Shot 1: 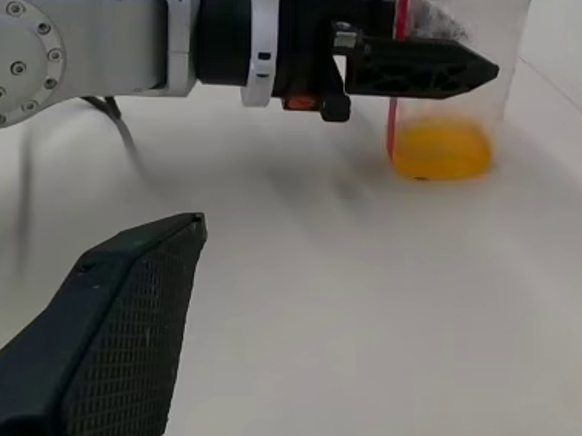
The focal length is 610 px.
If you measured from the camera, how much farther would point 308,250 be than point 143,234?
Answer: 18.8 centimetres
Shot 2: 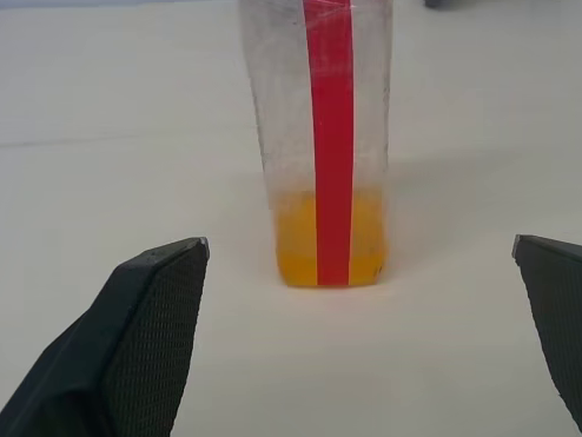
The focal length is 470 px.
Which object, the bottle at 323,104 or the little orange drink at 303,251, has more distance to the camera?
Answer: the little orange drink
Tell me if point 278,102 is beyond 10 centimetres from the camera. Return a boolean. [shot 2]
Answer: true
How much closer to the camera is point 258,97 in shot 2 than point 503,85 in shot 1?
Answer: 13.6 centimetres
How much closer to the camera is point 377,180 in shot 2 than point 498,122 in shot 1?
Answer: 14.7 centimetres
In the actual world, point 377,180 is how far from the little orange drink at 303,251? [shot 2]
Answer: 3.9 centimetres
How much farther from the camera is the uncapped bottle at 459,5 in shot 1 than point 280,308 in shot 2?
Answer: 7.7 centimetres
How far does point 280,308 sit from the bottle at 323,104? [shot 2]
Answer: 7.7 centimetres
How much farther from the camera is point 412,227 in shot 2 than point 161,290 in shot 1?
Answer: 12.1 centimetres
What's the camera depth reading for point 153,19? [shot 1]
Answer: 25.5 centimetres
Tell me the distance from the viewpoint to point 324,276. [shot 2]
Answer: 18.0 centimetres
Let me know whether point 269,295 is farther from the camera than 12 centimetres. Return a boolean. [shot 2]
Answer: true
